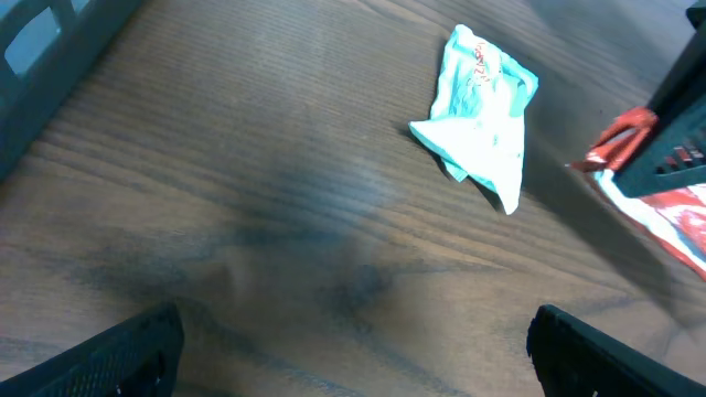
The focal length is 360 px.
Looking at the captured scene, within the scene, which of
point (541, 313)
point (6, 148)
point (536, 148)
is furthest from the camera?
point (536, 148)

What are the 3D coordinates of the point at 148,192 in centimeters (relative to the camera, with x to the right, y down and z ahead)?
(-10.0, -0.3, 17.1)

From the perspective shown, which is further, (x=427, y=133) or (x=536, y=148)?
(x=536, y=148)

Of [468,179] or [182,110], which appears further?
[468,179]

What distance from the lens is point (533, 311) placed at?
217mm

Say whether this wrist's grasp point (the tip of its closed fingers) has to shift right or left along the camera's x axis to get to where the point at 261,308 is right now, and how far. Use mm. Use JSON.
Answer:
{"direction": "left", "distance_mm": 43}

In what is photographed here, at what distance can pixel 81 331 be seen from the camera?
0.14 metres

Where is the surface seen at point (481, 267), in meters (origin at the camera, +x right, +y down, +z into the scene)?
(0.076, 0.041, 0.216)

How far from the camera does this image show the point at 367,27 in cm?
26.1

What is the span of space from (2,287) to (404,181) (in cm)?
19.3

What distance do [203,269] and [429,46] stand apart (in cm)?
22.5

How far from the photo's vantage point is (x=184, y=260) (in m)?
0.17

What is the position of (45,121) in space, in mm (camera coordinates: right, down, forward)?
(-144, -36, 165)

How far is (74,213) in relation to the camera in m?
0.16

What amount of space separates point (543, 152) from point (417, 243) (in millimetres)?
139

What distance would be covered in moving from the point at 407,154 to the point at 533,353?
0.15 m

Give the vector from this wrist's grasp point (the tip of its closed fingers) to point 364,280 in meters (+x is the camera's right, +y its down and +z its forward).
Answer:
(0.006, 0.009, 0.095)

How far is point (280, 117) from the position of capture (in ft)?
0.69

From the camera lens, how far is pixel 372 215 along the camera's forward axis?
0.21 m

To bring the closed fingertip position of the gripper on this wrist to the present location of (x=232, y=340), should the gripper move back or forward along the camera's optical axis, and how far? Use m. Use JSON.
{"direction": "forward", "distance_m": 0.065}

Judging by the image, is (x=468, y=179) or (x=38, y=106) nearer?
(x=38, y=106)

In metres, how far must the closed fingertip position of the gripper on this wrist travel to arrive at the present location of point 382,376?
0.10

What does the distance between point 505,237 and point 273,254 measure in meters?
0.15

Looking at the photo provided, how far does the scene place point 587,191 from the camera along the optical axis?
0.892 ft

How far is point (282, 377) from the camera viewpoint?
0.16 m

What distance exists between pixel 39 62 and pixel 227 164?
85mm

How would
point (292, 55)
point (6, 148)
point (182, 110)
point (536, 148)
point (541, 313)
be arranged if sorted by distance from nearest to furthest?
point (541, 313) < point (6, 148) < point (182, 110) < point (292, 55) < point (536, 148)
